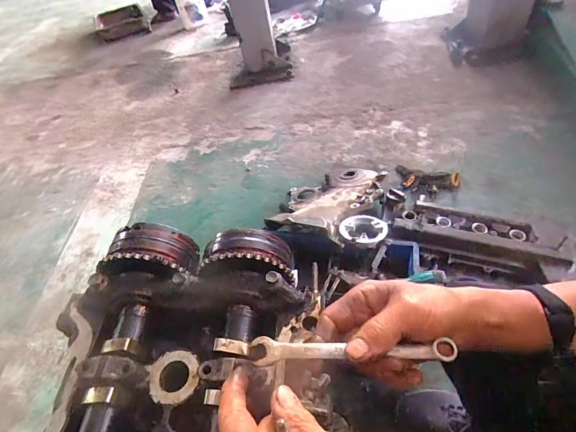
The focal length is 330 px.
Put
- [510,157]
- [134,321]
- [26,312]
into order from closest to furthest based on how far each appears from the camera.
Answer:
[134,321] → [26,312] → [510,157]

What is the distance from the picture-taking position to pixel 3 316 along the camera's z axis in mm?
974

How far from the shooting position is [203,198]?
1189 mm

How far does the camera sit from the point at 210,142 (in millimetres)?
1456

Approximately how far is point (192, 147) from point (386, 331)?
1.35 meters

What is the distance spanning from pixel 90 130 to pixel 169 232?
1.63 meters

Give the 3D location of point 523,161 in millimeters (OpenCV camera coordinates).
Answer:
(829, -191, 1180)

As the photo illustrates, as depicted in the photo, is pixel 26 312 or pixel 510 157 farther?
pixel 510 157

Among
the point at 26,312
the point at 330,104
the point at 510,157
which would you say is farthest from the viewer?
the point at 330,104

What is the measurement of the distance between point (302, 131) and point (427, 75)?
769 mm

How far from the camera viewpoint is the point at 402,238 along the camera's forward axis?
860 mm

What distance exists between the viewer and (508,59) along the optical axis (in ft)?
5.68

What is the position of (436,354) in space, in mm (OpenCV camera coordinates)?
(109, 102, 246)

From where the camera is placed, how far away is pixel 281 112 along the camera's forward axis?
154.9 centimetres

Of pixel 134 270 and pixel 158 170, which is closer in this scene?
pixel 134 270

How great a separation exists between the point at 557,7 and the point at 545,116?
0.79 metres

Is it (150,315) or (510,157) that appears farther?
(510,157)

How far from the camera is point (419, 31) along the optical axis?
77.80 inches

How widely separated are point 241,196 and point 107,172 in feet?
2.11

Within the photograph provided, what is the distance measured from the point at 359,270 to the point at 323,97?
1052 mm

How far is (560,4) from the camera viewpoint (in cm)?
167.8

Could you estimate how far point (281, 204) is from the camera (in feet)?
3.59

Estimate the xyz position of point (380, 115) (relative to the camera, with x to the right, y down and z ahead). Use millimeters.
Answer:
(393, -425, 1418)
